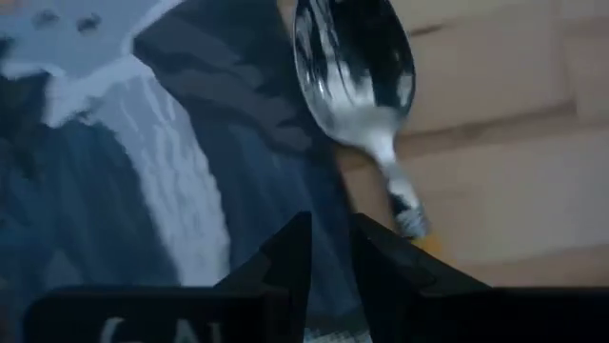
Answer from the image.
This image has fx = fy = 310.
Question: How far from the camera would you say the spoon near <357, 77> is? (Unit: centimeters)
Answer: Estimated at 11.0 cm.

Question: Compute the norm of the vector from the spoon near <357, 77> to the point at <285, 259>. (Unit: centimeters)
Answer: Approximately 7.1 cm.

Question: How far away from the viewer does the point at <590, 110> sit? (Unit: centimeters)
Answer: Looks like 11.2 cm.

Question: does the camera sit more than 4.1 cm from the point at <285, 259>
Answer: yes

